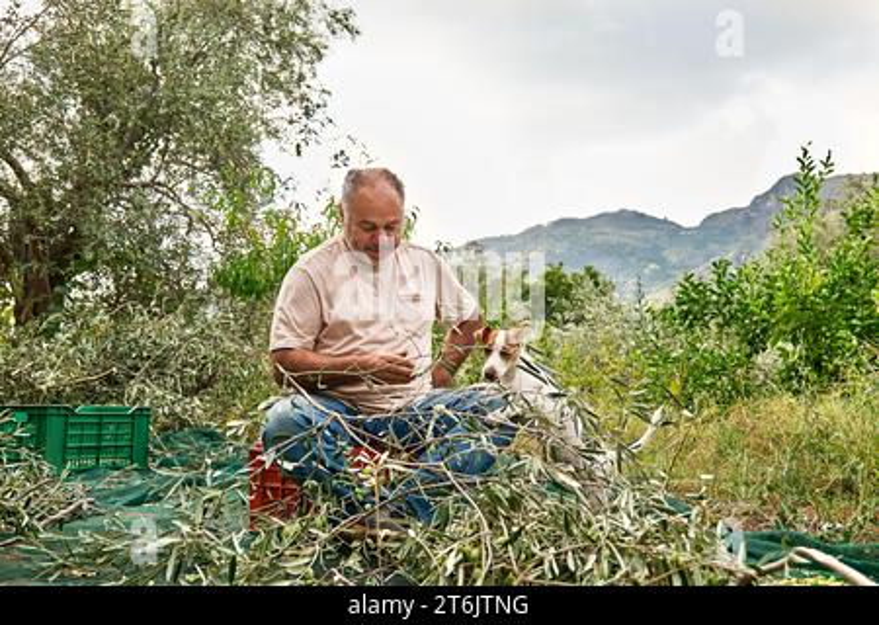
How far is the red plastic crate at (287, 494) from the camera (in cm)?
268.2
